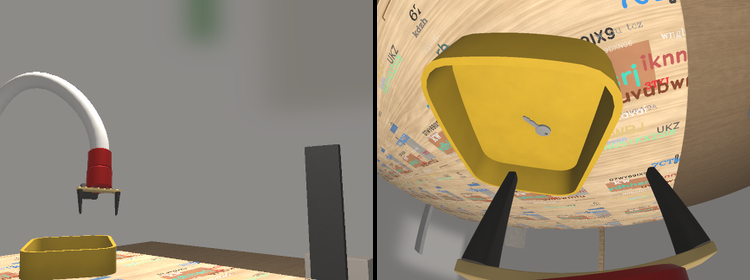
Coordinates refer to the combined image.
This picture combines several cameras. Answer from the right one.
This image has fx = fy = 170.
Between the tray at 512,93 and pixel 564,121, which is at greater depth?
pixel 564,121
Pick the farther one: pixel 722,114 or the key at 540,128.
pixel 722,114
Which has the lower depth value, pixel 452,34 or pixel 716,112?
pixel 452,34
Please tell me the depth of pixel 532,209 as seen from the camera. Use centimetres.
55.8 cm
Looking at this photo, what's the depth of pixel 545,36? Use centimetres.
11.9 cm
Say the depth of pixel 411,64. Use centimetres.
13.7 cm
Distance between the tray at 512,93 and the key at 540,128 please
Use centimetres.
5.6 cm
